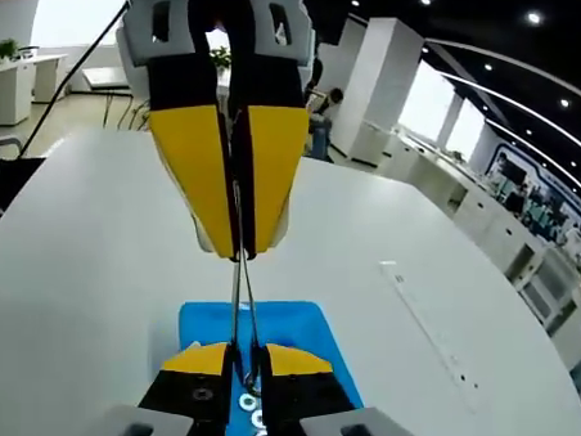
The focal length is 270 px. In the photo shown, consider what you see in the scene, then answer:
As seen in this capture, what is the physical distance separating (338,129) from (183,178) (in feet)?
14.963

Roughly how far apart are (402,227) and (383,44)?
13.173ft

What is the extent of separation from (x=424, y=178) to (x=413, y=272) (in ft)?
9.272

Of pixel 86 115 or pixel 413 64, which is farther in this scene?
pixel 413 64

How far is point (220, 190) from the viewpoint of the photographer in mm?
75

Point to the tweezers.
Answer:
(244, 284)

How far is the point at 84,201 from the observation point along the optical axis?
0.297 meters

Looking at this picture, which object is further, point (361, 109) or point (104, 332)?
point (361, 109)

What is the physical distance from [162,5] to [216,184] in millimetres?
77

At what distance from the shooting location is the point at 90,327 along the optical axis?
174 mm

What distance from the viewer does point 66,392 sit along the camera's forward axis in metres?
0.117

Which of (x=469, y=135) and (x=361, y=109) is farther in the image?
(x=469, y=135)

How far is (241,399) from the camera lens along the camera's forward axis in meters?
0.178

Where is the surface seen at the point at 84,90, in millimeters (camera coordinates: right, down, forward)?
(-3115, -2055, 2994)

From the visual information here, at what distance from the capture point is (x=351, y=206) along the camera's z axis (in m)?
0.604

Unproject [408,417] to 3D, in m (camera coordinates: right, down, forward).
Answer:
(0.134, 0.204, 0.210)

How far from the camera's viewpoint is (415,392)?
9.45 inches

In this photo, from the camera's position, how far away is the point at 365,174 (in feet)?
2.932
